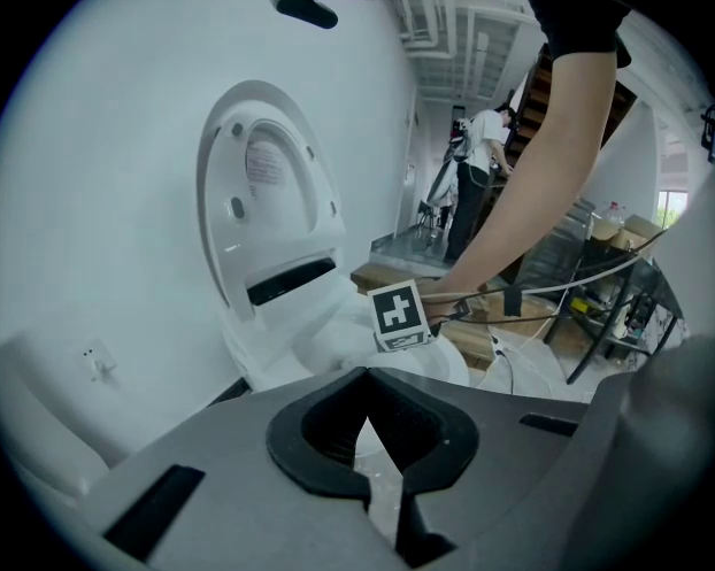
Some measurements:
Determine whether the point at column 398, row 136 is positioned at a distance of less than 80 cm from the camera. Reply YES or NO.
NO

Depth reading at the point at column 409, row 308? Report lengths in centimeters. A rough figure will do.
Approx. 21 cm

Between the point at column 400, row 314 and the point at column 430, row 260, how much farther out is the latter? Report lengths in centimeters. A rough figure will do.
Approx. 138 cm

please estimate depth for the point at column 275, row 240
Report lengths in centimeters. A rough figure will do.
Approx. 33 cm

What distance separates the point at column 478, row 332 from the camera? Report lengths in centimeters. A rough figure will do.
Approx. 94 cm

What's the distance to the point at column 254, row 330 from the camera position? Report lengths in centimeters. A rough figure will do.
Approx. 32 cm

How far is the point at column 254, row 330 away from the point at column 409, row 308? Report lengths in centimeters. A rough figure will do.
Approx. 31 cm

